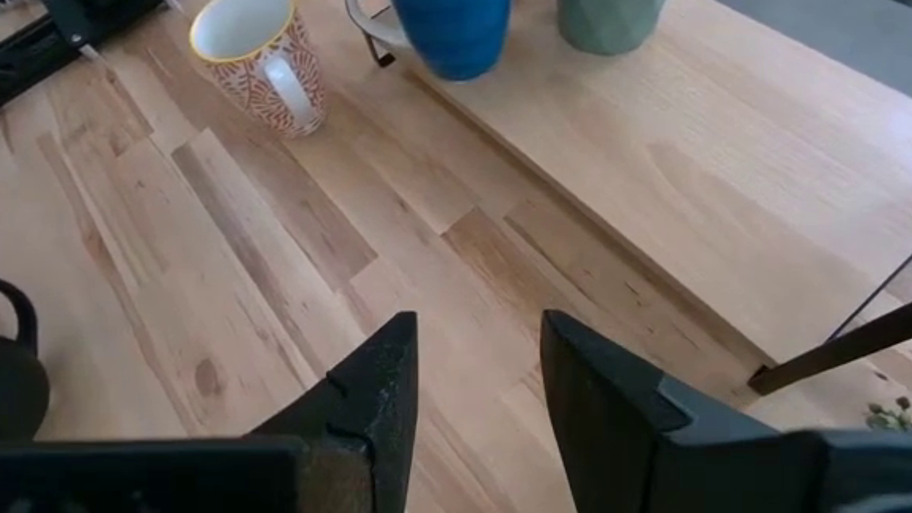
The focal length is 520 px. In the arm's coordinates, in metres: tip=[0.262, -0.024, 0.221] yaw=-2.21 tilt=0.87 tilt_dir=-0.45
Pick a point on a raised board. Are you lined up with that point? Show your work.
Raised board: at (680, 165)
Going straight down, the gripper lands at: (541, 457)
Offset right in the image ≈ 0.105 m
Offset up in the image ≈ 0.167 m
Image right, in the arm's axes = (cos(yaw), sin(yaw)) = (cos(-2.21), sin(-2.21)) = (-0.597, -0.803)
Image up, in the arm's axes = (-sin(yaw), cos(yaw)) = (0.803, -0.597)
Move = offset right × image right + offset up × image up = 0.105 × (-0.597, -0.803) + 0.167 × (0.803, -0.597) = (0.071, -0.184) m
Goal = tip + move = (0.262, -0.024) + (0.071, -0.184) = (0.333, -0.208) m
Distance to move = √(0.071² + (-0.184)²) = 0.197 m
Lined up (within 0.02 m)? 0.197 ≥ 0.02, so no
